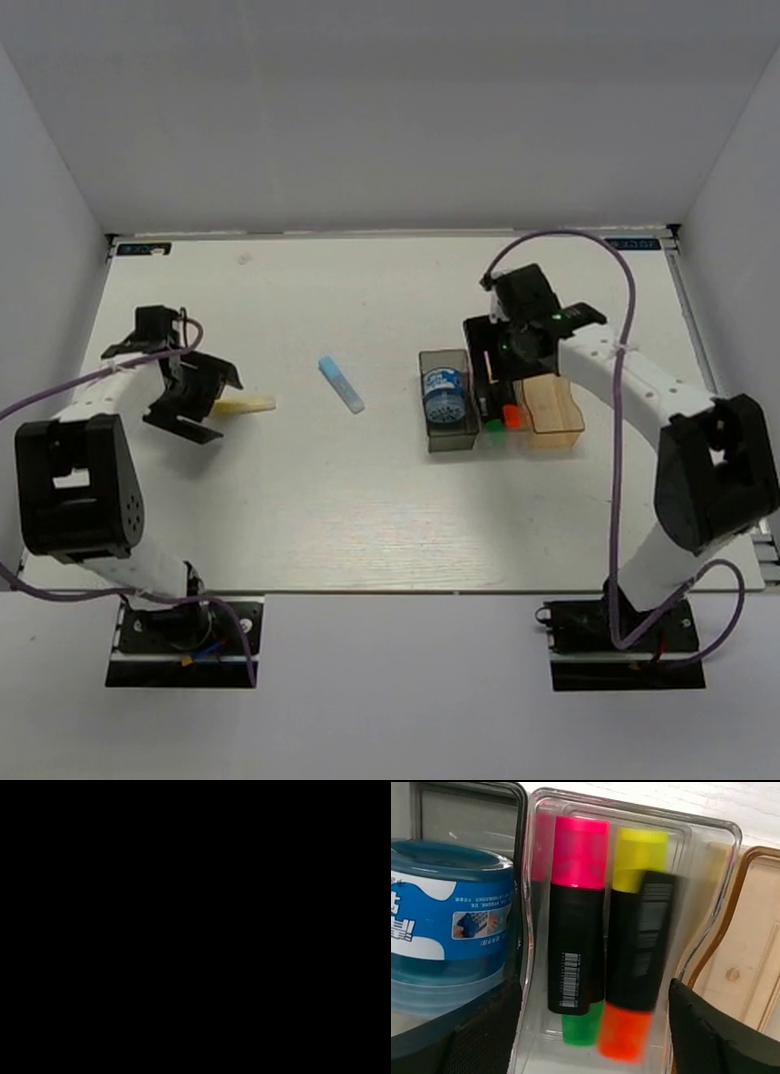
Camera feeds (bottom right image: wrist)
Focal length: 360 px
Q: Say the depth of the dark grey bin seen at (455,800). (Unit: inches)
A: 7.7 in.
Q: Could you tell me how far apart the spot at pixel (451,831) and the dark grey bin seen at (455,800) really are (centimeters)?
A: 1.6 cm.
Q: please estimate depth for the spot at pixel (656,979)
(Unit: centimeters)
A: 18.8 cm.
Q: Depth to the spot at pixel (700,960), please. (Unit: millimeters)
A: 214 mm.
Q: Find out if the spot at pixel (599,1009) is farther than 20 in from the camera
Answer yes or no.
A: No.
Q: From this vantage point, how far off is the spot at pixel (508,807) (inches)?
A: 7.6 in.
